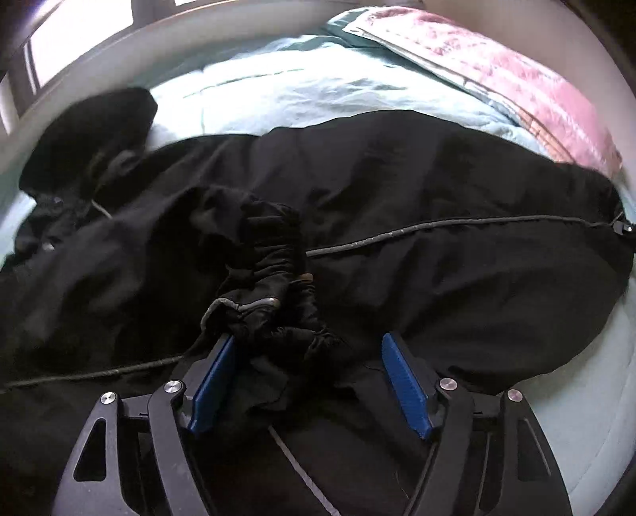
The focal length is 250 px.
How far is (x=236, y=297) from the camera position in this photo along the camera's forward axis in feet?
0.364

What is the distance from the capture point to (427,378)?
75mm

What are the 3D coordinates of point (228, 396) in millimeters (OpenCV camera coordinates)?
(-35, 53, 90)

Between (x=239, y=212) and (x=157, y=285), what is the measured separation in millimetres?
62

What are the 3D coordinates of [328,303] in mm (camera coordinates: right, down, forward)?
(8, 17, 128)

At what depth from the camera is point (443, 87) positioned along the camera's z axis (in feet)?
1.078

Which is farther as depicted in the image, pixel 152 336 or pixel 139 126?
pixel 139 126

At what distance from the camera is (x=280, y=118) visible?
0.245 meters

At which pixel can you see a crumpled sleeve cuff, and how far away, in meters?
[270,253], 0.123 meters

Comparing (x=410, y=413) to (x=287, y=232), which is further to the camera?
(x=287, y=232)

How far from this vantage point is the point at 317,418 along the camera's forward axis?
10.2 cm

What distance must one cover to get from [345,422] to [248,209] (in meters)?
0.121

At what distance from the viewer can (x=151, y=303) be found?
11.2 cm

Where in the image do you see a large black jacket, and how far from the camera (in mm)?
[397, 198], 154 mm

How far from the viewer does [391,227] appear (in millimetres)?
144

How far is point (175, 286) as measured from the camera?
12.0cm

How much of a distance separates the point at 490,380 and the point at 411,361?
59mm

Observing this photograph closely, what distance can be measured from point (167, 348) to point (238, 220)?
0.082 metres

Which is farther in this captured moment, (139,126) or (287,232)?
(139,126)
